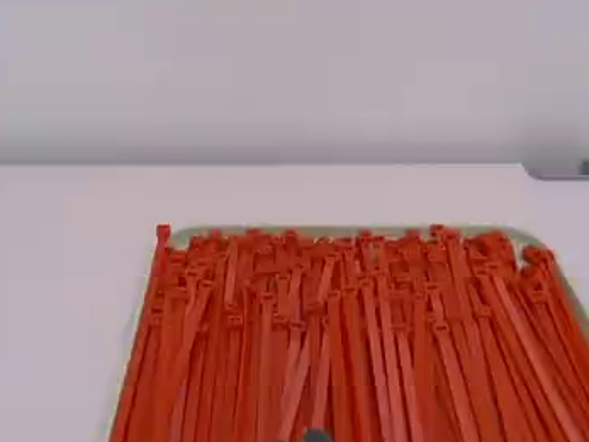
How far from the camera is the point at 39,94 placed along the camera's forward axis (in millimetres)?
550

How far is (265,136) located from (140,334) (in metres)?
0.261

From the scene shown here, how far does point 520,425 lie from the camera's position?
320 millimetres

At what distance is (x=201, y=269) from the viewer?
0.417 metres

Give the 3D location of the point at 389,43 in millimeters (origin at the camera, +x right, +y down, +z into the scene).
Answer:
(77, -144, 542)

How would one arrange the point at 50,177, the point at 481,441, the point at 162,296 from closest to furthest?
the point at 481,441, the point at 162,296, the point at 50,177

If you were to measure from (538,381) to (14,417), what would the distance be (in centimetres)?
26.8

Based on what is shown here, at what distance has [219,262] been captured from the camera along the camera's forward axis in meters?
0.425

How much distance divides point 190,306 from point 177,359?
41 millimetres

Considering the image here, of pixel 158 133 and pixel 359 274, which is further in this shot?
pixel 158 133

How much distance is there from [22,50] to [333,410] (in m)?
0.390

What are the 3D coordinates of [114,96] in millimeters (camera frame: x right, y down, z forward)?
(-150, -104, 554)

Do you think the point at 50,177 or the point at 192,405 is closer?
the point at 192,405

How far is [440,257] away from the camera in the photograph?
0.430m

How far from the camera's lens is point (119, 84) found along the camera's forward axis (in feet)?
1.800

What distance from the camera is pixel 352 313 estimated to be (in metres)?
0.382

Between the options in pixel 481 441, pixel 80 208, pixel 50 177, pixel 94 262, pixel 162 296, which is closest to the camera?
pixel 481 441

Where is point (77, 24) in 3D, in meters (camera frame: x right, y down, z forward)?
(-0.171, -0.154, 0.523)

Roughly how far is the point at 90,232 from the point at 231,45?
7.44 inches

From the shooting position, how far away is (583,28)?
1.781ft

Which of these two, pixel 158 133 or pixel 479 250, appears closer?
pixel 479 250

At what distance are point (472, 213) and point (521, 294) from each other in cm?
11.4

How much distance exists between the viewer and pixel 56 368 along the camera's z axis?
0.356 metres
